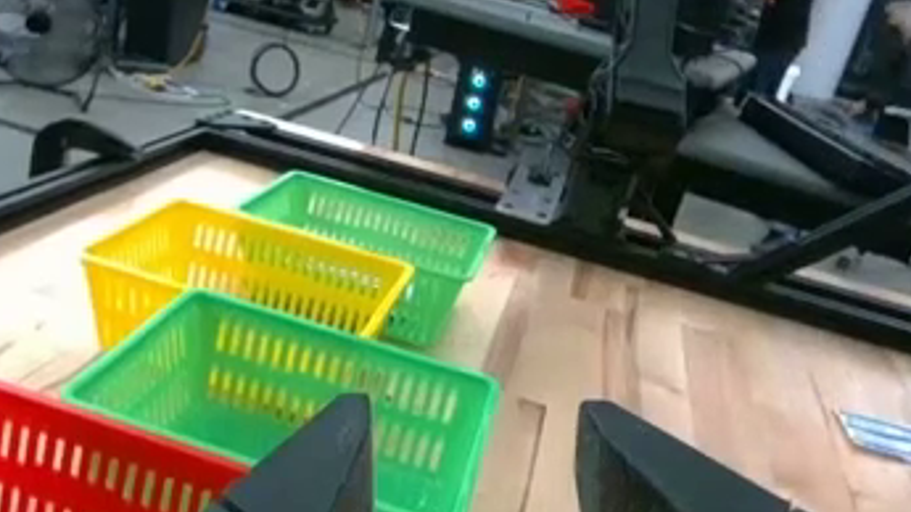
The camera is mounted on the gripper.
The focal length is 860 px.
Operator: How far forward must the end effector still travel before its fingertips draw even with the green bin at 225,370? Report lengths in inches. Tell me briefly.
Robot: 11.3 inches from the fingertips.
Operator: What's the lateral misalignment of the green bin at 225,370 relative to the jaws? Report lengths in inches. Tell me briefly.
Robot: Approximately 4.0 inches left.
